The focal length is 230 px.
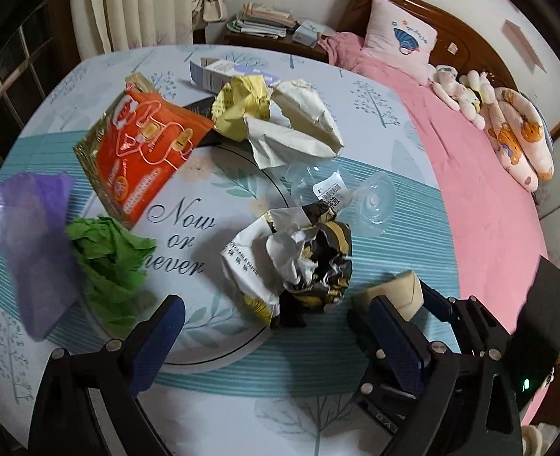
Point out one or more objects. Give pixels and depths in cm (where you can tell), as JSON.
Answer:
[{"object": "table", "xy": [282, 422], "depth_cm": 12.5}, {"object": "orange snack packet", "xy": [141, 149], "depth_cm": 15.5}, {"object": "purple bag", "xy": [33, 243]}, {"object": "green paper wad", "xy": [107, 258], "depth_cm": 11.2}]

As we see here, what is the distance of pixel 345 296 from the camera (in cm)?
17.4

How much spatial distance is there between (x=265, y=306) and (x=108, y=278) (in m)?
0.100

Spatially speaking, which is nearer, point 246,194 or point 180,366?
point 180,366

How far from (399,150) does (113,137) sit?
33.0 centimetres

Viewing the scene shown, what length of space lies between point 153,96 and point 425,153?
357 millimetres

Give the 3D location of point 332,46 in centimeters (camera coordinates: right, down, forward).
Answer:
(22.6, -76.0, 73.0)

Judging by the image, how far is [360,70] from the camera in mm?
641

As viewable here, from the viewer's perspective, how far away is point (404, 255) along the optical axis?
0.666 ft

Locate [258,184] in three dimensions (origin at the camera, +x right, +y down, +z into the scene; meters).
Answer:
(-0.018, -0.038, 0.197)

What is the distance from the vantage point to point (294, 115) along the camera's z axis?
15.2 cm

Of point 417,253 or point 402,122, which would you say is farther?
point 402,122

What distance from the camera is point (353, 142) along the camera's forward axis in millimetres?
249

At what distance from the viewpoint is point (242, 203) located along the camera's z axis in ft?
0.611

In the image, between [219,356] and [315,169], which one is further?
[315,169]

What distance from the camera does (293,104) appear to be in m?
0.145

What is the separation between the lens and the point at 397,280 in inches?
6.44

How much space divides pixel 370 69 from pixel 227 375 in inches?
35.98
